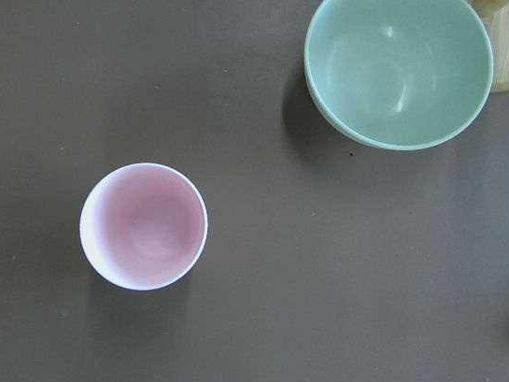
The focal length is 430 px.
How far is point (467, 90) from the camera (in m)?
0.32
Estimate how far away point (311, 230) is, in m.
0.34
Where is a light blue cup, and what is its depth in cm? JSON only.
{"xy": [399, 56], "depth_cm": 35.2}
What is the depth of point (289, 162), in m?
0.35
